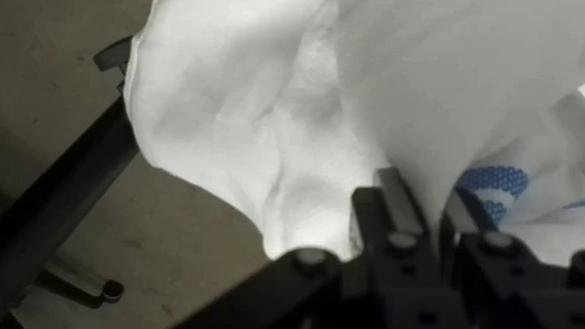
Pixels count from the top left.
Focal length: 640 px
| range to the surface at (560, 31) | 17.6 cm |
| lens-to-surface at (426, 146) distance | 17.6 cm |
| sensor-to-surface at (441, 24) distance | 17.9 cm |
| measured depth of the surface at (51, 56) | 169.0 cm |
